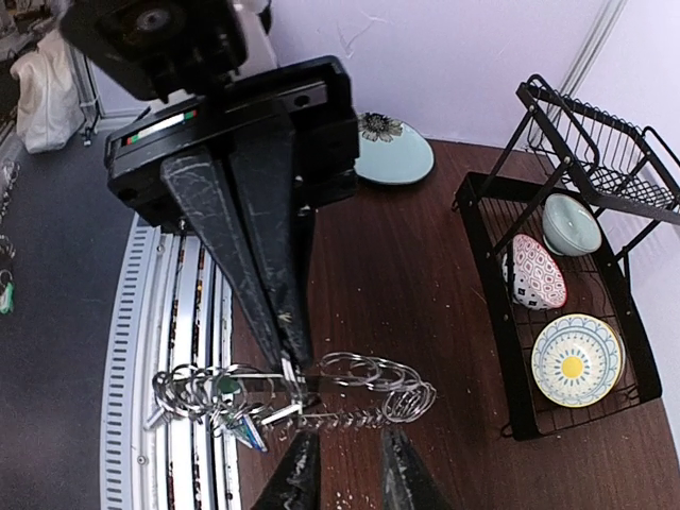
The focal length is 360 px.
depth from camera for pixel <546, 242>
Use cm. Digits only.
54.3

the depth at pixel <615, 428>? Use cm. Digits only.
40.1

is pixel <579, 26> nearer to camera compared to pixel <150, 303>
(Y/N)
N

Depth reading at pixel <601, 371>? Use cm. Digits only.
37.3

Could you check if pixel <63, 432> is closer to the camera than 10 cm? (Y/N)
N

